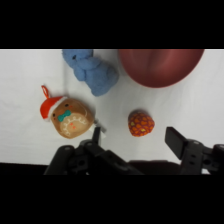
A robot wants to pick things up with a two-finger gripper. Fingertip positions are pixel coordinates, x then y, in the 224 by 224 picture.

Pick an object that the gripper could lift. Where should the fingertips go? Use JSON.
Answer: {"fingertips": [[125, 128], [154, 115]]}

